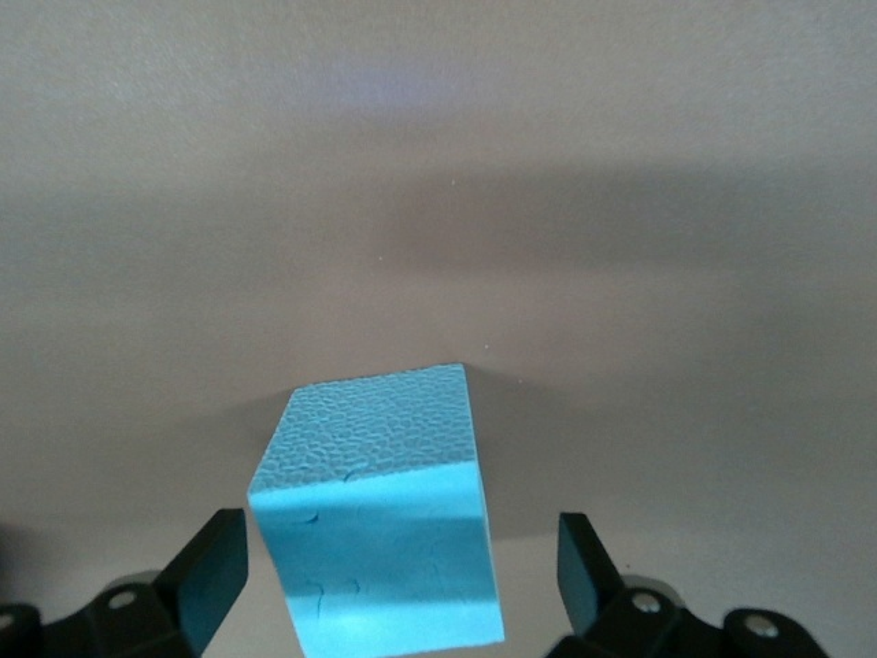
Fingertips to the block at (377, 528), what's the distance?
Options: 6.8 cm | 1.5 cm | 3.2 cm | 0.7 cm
3.2 cm
